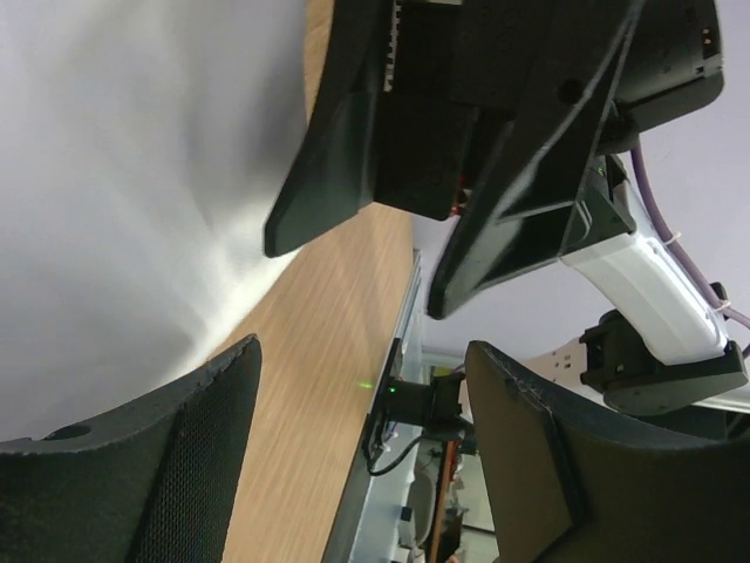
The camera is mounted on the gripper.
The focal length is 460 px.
> Should you shift left or right to be lined up with the white cloth at (152,114)? Reply in plain English.
Confirmed: left.
> I want to know how far the white cloth at (152,114) is from the camera. Report lengths in cm. Reply in plain English.
Depth: 14.1 centimetres.
